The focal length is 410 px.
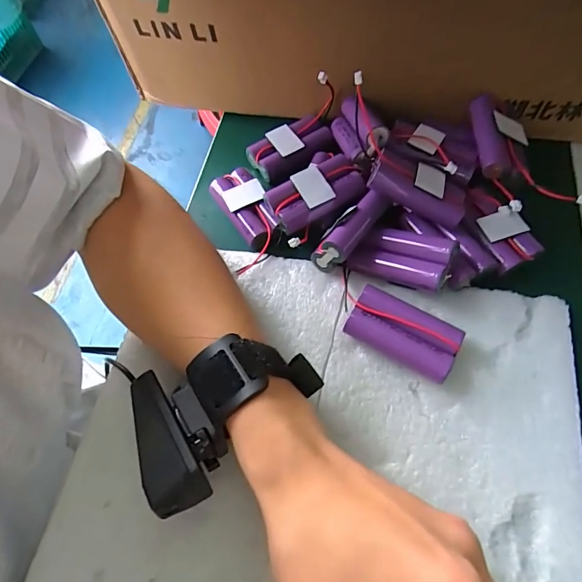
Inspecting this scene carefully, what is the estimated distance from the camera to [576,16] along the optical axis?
23.8 cm

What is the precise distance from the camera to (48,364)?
0.862ft

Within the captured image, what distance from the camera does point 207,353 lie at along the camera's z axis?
0.670 ft

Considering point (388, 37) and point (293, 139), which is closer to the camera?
point (388, 37)

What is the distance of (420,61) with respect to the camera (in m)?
0.27

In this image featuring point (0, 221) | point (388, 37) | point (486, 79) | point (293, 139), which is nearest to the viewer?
point (0, 221)

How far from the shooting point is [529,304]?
27.0cm

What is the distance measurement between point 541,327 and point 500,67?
0.17m

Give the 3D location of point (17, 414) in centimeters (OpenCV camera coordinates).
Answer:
(-15.8, 7.1, 23.8)

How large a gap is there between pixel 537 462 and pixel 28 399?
0.958 feet

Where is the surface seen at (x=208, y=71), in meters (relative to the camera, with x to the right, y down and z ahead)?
(-0.068, -0.181, 0.338)

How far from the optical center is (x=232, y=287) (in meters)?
0.25

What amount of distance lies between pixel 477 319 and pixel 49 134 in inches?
10.88

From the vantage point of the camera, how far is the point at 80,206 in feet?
0.78

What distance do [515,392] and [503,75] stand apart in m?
0.21

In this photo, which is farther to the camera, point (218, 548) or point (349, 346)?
point (349, 346)

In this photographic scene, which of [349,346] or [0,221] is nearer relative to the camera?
[0,221]

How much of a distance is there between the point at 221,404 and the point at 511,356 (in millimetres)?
178

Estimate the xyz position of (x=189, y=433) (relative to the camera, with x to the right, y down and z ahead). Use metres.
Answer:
(-0.051, 0.072, 0.208)

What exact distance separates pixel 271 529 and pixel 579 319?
0.22 metres

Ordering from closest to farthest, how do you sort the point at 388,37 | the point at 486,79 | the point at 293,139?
the point at 388,37 < the point at 486,79 < the point at 293,139

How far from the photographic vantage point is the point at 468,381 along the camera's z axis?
249 millimetres

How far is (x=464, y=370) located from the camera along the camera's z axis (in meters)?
0.25
